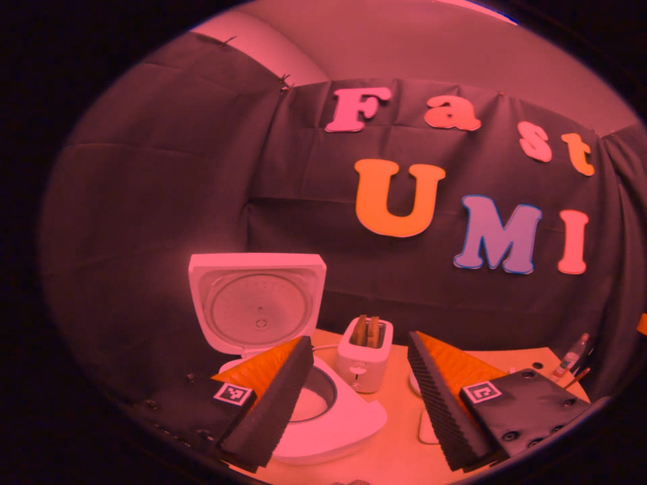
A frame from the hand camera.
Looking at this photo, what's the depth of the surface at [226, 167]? It's roughly 90.2 centimeters from the lens.
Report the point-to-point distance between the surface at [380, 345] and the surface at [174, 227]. About 90.3 centimeters.
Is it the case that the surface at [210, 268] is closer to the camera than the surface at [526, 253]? Yes
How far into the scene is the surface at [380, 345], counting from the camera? Its depth is about 54.2 centimeters.
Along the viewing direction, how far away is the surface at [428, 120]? I'd estimate 75.6 centimeters.
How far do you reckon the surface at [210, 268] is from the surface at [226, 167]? Estimated: 79.2 centimeters.
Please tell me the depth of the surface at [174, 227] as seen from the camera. The camera is 73.2 centimeters from the surface at [174, 227].
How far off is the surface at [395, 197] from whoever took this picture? It's 82.7 centimeters away.
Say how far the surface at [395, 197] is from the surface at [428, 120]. My estimate is 47.0 centimeters.
